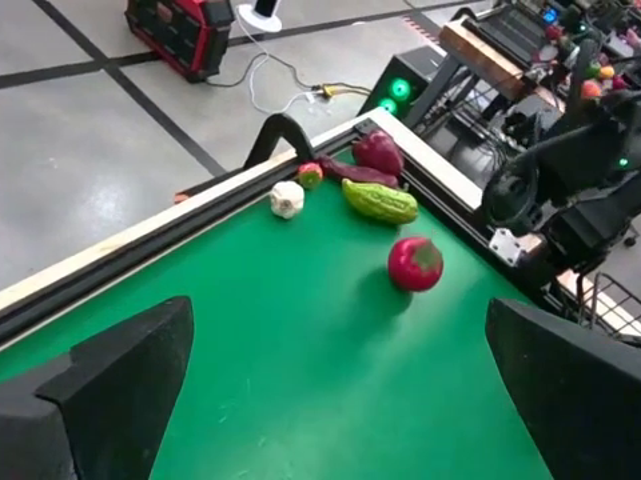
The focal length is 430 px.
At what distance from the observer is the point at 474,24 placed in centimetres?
161.3

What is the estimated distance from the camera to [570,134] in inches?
14.46

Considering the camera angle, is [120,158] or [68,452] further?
[120,158]

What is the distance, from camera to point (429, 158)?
821 millimetres

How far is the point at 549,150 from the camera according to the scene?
1.316 ft

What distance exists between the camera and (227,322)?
0.44 meters

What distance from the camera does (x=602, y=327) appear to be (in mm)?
665

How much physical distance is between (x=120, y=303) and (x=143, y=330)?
0.36 m

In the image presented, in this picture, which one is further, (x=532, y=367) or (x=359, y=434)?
(x=359, y=434)

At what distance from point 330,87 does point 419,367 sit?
2.44 m

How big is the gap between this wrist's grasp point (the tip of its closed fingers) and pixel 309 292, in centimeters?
40.1

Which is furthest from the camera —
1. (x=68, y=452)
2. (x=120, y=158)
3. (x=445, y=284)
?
(x=120, y=158)

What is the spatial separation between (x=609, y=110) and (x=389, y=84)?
2.00 m

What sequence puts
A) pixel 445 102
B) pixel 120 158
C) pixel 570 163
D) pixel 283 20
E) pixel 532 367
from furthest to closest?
1. pixel 283 20
2. pixel 445 102
3. pixel 120 158
4. pixel 570 163
5. pixel 532 367

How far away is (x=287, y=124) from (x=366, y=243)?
207mm

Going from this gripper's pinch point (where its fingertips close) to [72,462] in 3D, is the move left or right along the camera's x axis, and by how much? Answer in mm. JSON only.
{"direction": "left", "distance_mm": 42}

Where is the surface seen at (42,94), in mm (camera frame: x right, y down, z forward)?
(-1107, -581, 1671)

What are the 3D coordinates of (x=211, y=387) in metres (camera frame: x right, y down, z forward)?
(-0.100, 0.135, 0.391)

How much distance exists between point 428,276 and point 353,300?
100mm

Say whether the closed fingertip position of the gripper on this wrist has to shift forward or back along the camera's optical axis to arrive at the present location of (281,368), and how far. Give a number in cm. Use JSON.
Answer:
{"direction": "forward", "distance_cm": 32.3}

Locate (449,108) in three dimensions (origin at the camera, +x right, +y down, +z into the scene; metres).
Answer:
(0.733, -0.751, 2.497)

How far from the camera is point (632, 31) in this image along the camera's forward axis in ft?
7.59

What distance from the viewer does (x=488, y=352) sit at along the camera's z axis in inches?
22.59

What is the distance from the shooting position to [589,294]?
70.7cm

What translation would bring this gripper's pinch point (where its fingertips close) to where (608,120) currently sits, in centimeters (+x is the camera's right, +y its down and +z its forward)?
(22.1, -11.4, 23.8)

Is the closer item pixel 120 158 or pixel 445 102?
pixel 120 158

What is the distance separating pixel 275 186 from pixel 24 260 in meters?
1.10
